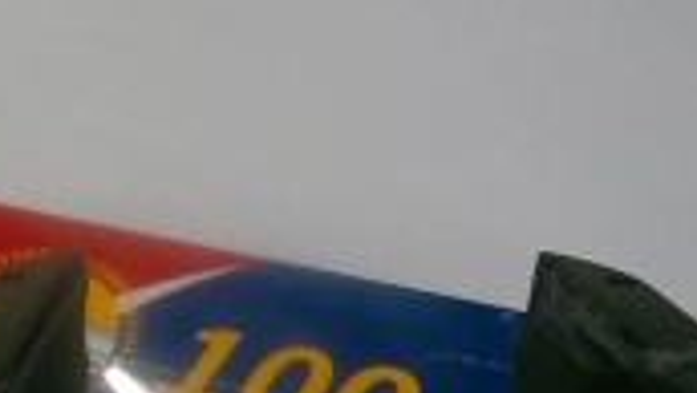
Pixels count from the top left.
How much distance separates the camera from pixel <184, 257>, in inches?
5.7in
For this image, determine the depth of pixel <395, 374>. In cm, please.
13.0cm
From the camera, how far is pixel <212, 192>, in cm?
23.2cm
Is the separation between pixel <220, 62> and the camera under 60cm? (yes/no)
yes
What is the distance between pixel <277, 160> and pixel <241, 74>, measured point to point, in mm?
39mm
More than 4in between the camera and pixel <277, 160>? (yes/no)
yes
